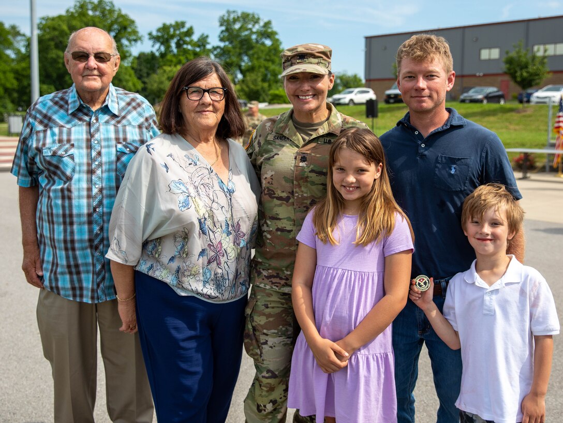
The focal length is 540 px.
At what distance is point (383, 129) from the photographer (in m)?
26.8

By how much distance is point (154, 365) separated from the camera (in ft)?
9.03

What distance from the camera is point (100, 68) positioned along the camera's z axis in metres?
2.90

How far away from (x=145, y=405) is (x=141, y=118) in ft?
5.66

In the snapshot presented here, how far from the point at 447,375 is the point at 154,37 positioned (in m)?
72.0

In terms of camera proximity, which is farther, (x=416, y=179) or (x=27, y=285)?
(x=27, y=285)

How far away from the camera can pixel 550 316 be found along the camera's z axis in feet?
7.47

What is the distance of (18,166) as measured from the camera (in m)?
2.94

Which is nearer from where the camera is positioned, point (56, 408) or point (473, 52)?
point (56, 408)

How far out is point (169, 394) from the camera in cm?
272

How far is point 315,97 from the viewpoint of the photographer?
289 centimetres

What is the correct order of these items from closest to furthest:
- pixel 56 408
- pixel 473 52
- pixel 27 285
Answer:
1. pixel 56 408
2. pixel 27 285
3. pixel 473 52

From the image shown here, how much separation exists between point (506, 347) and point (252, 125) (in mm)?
11963

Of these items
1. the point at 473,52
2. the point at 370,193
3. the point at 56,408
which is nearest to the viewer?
the point at 370,193

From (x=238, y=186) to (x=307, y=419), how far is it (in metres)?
1.36

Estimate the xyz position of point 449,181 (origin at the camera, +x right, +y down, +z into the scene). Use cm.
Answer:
(80, -14, 254)

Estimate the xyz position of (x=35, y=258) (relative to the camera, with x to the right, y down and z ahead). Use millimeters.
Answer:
(-1383, 262, 3016)

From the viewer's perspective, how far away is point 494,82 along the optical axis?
52.1m

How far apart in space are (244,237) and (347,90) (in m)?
41.2

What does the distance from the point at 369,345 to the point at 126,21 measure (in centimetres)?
5761

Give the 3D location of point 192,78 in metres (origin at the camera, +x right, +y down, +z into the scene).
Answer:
(-0.44, -0.65, 2.64)

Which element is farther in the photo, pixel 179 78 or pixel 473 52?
pixel 473 52

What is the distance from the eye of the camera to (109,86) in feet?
10.1
